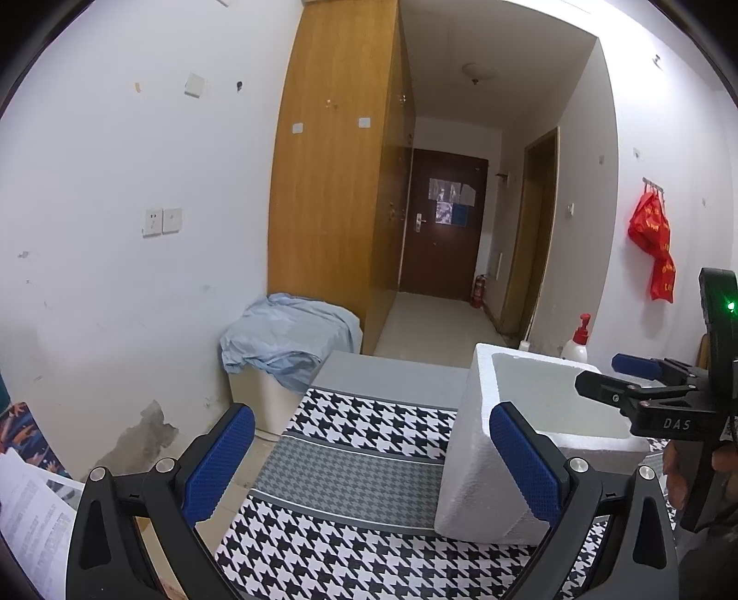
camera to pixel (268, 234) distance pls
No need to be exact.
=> 146 cm
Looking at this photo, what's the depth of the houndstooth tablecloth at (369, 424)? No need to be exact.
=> 42 cm
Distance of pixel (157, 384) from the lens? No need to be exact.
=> 80 cm
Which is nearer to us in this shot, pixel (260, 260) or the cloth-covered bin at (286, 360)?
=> the cloth-covered bin at (286, 360)
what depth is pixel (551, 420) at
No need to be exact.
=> 31 cm
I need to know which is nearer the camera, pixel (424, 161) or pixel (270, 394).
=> pixel (270, 394)
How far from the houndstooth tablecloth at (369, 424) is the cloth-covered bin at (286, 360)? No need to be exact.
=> 76 cm
